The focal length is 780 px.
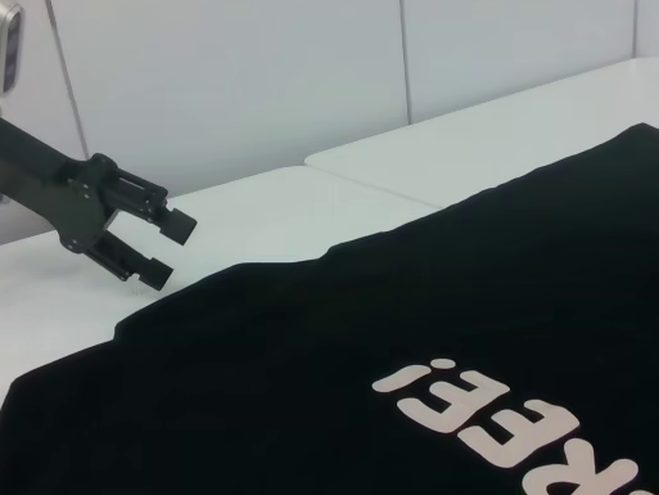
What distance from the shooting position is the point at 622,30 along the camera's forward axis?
1.128 m

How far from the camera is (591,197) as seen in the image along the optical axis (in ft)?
2.135

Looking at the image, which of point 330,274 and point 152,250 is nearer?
point 330,274

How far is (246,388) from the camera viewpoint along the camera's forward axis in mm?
431

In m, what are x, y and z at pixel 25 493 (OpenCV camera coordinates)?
(-0.144, 0.116, 0.368)

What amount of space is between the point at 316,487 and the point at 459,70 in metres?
0.752

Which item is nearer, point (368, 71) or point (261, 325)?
point (261, 325)

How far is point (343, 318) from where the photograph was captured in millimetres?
497

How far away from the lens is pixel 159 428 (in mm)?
405

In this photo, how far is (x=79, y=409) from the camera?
42.8 centimetres

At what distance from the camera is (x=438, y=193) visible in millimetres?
713

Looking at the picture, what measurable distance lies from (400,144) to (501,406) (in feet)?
1.758

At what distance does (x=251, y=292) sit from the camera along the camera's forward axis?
544mm

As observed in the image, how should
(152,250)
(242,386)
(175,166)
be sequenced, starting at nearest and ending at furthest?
(242,386) < (152,250) < (175,166)

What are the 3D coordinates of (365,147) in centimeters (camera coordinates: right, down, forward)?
(4.1, -11.6, 89.7)

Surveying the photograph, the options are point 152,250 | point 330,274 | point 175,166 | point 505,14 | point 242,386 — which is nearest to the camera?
point 242,386

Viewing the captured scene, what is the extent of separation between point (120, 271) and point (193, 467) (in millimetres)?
228

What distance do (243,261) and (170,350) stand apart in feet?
0.491

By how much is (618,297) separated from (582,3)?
2.325ft

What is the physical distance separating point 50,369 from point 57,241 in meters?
0.272

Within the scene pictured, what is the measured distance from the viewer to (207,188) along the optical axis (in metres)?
0.872

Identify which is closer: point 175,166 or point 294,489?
point 294,489

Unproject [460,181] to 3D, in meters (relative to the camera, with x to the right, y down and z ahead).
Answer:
(0.124, -0.062, 0.738)
